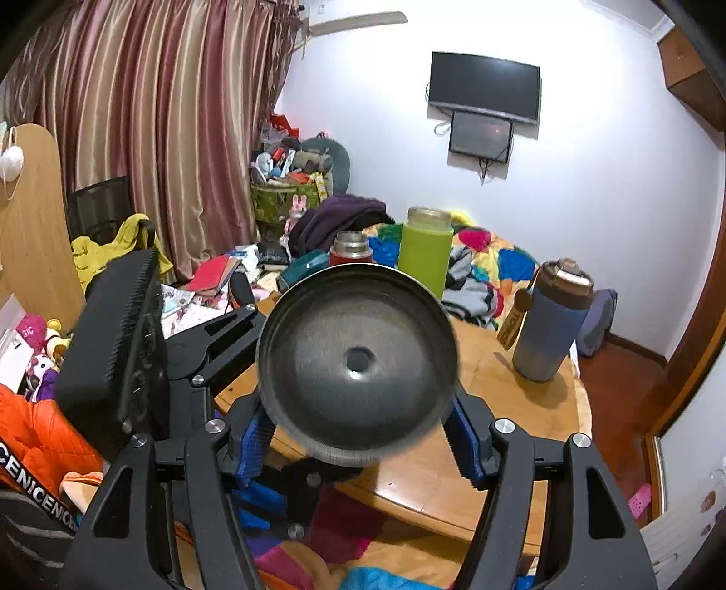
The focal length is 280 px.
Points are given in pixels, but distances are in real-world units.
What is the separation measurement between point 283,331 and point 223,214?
77.58 inches

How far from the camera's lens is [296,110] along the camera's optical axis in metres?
2.01

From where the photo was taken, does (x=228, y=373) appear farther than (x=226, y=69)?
No

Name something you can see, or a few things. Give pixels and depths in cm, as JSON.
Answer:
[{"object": "blue tumbler", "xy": [553, 322], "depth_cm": 26.9}, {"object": "cup", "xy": [358, 358], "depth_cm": 10.0}]

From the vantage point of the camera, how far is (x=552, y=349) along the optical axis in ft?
0.93

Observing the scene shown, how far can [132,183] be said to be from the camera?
3.763 feet

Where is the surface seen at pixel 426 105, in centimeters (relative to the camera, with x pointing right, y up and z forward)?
(48.6, 132.1, 160.6)

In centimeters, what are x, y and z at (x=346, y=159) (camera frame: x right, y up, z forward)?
(-8.1, 100.3, 193.2)

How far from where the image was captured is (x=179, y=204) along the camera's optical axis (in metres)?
1.44

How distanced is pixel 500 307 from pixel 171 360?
0.77 m

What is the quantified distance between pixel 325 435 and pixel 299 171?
2086mm

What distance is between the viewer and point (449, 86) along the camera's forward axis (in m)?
1.43

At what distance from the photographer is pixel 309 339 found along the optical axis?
0.332 ft

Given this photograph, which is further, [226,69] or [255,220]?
[255,220]

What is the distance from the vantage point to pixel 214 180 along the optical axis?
1.61 meters

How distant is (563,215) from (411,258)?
6.079 feet

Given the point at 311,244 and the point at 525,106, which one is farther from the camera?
the point at 525,106

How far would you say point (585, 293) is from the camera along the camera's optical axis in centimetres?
23.8
